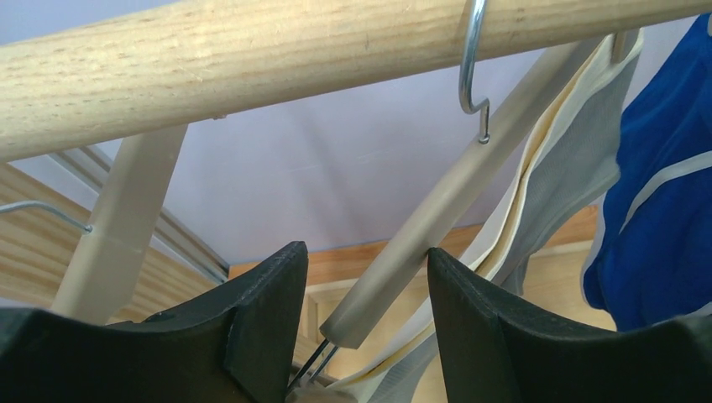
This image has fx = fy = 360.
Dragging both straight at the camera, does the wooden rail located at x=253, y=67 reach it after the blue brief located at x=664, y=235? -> no
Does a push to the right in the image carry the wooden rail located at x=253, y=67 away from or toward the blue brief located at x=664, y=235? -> toward
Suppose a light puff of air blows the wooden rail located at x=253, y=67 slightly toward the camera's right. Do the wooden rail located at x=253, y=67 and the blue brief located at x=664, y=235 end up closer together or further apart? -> closer together
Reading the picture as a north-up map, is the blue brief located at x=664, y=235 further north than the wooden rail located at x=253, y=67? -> no
